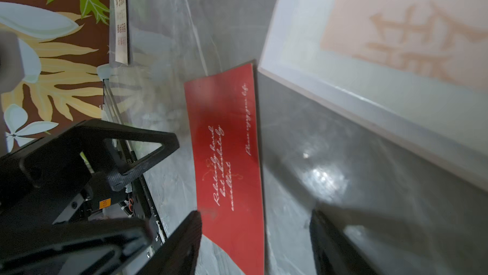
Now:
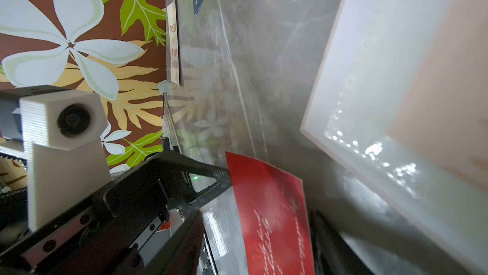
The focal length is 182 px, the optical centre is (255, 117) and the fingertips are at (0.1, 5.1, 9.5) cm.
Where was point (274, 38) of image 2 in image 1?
out of view
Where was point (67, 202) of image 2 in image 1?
out of view
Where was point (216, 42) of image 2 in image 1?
[175, 8]
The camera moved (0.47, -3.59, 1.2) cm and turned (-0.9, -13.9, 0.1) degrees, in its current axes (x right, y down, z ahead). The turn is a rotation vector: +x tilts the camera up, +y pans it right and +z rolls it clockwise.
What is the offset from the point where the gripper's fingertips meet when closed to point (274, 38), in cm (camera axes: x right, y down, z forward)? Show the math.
Same point in image 1: out of view, so can't triangulate
Depth ≈ 11.0 cm
Right of the camera ≈ 1.2 cm
Down from the camera ≈ -4.4 cm
From the fingertips = (right, down, depth) - fingertips = (1.2, -4.4, 11.0) - (0.1, 5.1, 9.5) = (1.1, -9.5, 1.5) cm
Between the fingers? no
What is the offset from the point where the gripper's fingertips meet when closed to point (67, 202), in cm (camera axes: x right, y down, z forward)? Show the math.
Same point in image 1: out of view, so can't triangulate
Depth ≈ 13.0 cm
Right of the camera ≈ -13.5 cm
Down from the camera ≈ 5.7 cm
From the fingertips = (right, down, depth) - fingertips = (-13.5, 5.7, 13.0) - (0.1, 5.1, 9.5) = (-13.6, 0.6, 3.5) cm
Between the fingers? no
